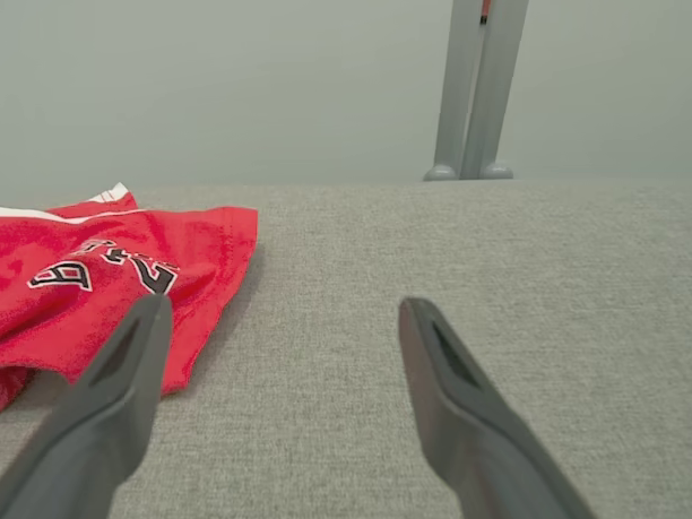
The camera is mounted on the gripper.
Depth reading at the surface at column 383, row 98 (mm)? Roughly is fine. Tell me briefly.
Around 649 millimeters.
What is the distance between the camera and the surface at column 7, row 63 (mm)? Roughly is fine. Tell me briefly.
Around 572 millimeters.
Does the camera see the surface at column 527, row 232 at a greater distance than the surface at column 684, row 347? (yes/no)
yes
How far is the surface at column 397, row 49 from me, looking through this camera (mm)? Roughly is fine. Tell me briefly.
Maybe 621 millimeters.
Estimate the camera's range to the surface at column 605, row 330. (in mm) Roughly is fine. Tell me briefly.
241 millimeters from the camera.
